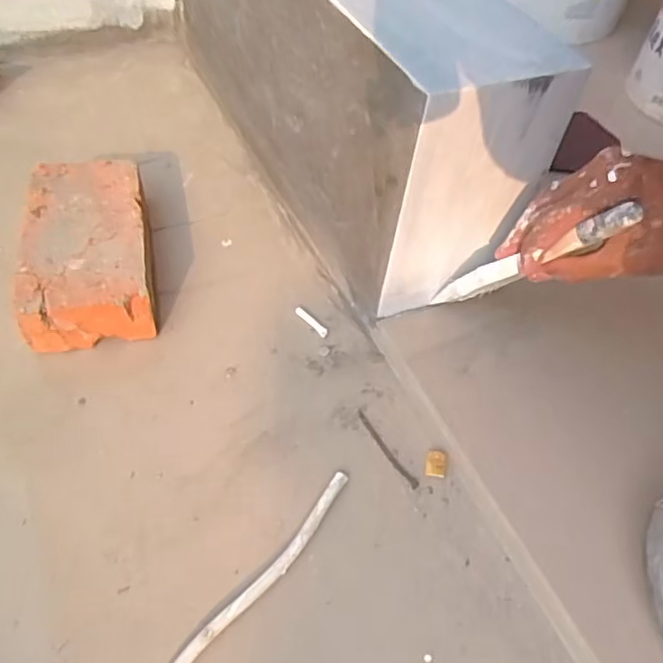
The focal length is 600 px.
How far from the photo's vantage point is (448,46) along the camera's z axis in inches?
15.59

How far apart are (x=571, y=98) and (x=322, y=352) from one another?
26.9cm

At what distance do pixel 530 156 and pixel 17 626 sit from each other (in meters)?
0.465

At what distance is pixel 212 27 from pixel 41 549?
579 mm

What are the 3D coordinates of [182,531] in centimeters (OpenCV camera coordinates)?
(-10.4, 13.9, 41.5)

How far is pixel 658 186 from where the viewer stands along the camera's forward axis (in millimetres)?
360

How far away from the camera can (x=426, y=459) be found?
45.5 centimetres

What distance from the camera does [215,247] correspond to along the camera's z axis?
587 mm

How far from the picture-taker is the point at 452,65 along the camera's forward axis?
0.381 metres

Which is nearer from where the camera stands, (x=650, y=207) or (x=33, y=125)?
(x=650, y=207)

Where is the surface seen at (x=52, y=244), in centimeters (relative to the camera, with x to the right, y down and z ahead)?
(-23.4, -7.3, 50.1)

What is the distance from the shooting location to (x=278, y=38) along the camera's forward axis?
0.533 metres

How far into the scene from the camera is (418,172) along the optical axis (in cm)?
40.0

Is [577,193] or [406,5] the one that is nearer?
[577,193]

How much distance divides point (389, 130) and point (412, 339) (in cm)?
17.5

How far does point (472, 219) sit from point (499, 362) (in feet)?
0.386

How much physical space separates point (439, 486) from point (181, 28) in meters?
0.707

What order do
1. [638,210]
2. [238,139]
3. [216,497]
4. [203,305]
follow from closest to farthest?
[638,210] → [216,497] → [203,305] → [238,139]

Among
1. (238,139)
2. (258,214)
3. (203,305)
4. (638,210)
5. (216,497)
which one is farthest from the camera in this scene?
(238,139)

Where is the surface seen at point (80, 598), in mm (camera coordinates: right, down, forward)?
(-161, 171, 382)

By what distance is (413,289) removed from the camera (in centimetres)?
50.1

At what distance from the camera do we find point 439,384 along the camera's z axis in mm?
474

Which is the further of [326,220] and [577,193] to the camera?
[326,220]
